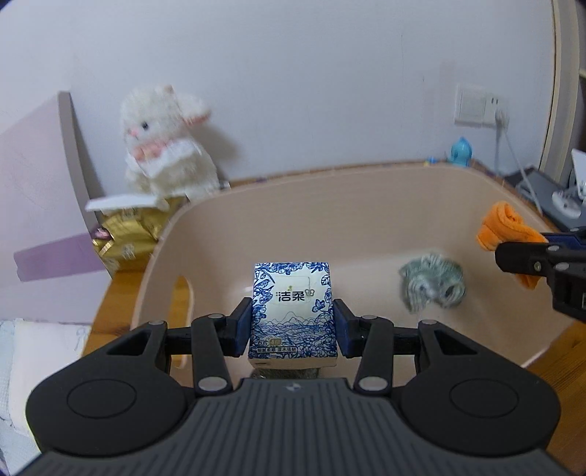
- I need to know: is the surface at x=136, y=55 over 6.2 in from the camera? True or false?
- true
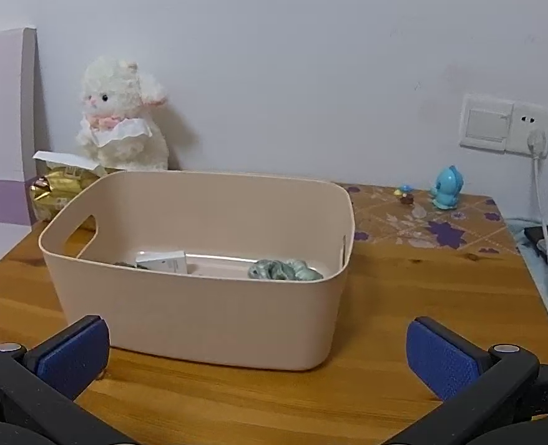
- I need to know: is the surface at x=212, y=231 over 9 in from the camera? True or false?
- true
